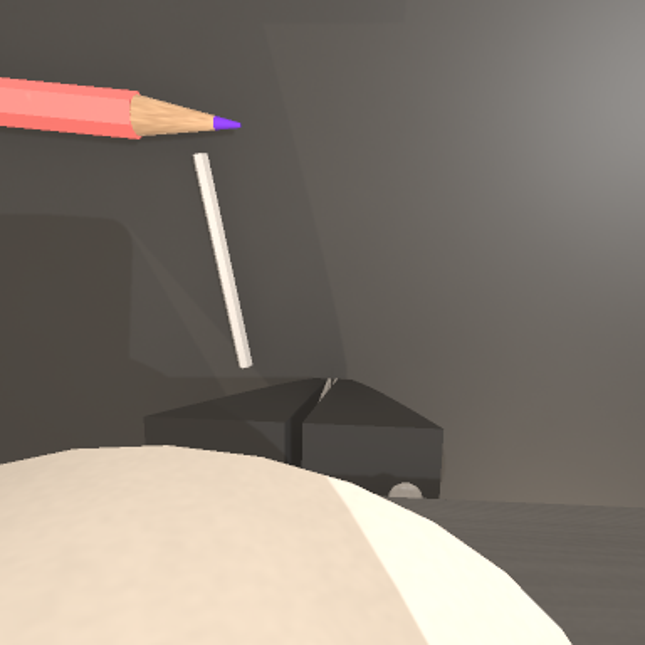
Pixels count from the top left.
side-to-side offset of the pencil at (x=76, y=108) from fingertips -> Left 50 mm
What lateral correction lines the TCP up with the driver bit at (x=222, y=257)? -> Left 24 mm
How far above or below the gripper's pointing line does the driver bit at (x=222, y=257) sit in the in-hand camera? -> Up 39 mm
